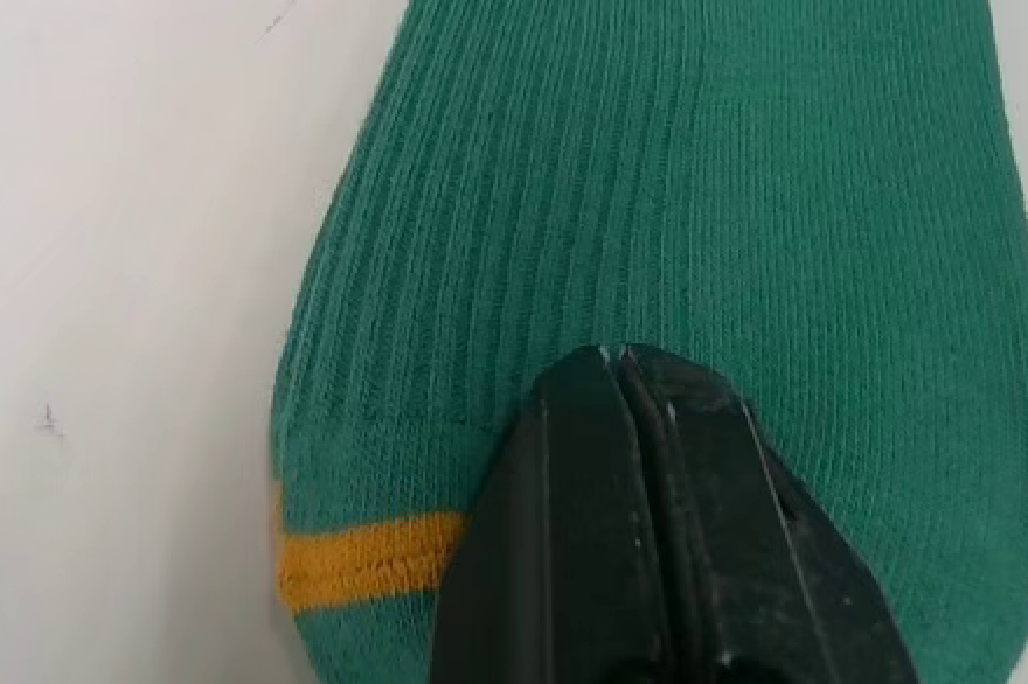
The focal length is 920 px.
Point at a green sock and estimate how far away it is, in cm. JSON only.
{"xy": [688, 113], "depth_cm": 11.6}
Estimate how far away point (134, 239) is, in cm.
11.5
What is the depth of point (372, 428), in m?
0.091
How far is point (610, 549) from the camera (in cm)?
6.2
